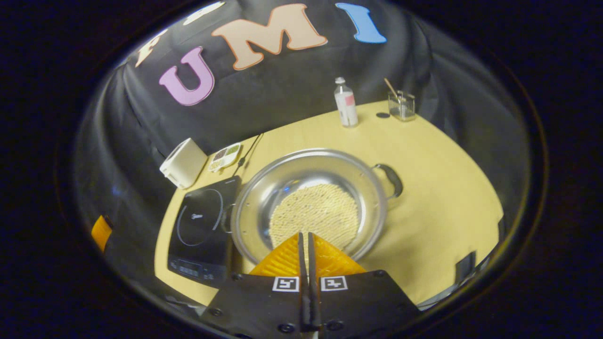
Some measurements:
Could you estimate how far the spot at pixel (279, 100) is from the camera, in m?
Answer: 0.546 m
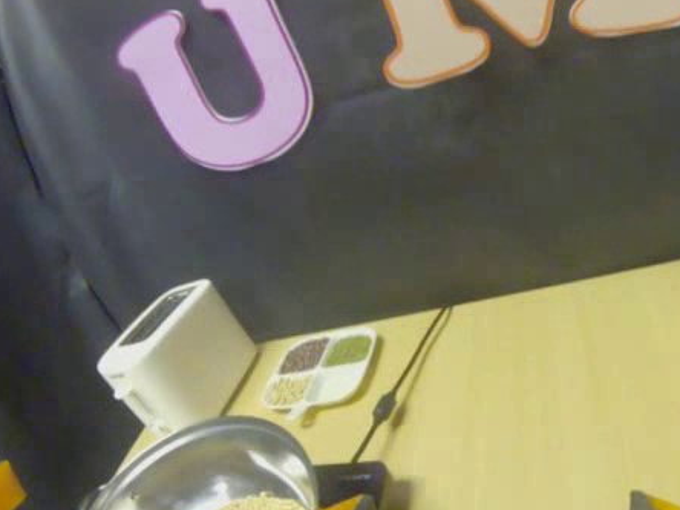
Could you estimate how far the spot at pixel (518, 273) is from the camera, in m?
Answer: 0.628 m
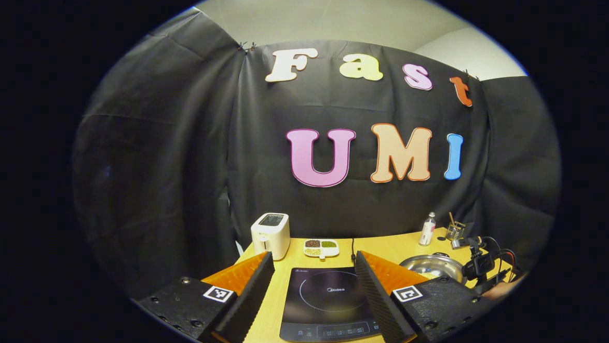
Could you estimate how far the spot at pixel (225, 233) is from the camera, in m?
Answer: 0.721 m
